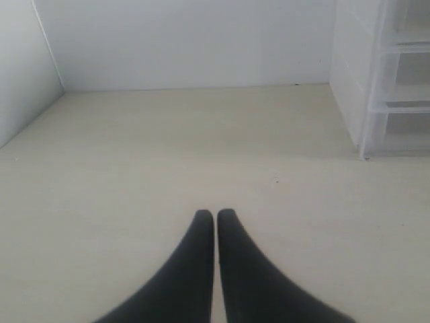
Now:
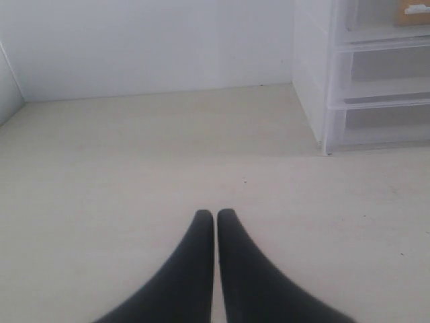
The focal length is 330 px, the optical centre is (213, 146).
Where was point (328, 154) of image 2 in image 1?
[366, 158]
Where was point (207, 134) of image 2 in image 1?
[240, 132]
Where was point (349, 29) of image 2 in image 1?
[396, 30]
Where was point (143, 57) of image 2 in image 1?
[179, 52]
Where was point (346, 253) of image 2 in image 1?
[381, 262]
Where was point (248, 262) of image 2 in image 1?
on the gripper
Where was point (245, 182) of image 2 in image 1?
[277, 182]
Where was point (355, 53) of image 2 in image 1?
[401, 55]
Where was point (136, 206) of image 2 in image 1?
[168, 198]
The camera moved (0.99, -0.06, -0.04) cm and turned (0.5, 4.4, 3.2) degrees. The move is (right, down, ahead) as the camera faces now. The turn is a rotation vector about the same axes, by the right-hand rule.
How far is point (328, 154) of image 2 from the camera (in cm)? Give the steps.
Match in image 1: (366, 158)
Lens distortion: small
With the camera's turn undone = (366, 158) rotated by (-0.5, -4.4, -3.2) degrees = (337, 153)
Parallax in x = 337 − 328 = 9 px, too small to triangulate
Estimated depth ≈ 47.0 cm
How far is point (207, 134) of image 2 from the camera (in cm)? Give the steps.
Match in image 1: (240, 132)
Lens distortion: small
With the camera's turn undone = (240, 132) rotated by (-0.5, -4.4, -3.2) degrees = (214, 134)
Parallax in x = 214 − 207 = 7 px, too small to triangulate
Estimated depth ≈ 54.6 cm
